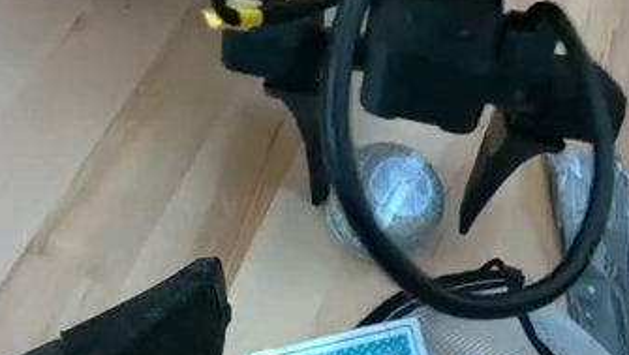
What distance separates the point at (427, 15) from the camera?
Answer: 20.6 cm
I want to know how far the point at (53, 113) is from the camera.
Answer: 31.9 cm
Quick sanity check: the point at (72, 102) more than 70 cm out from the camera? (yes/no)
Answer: no
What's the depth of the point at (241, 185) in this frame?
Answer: 33.1 cm
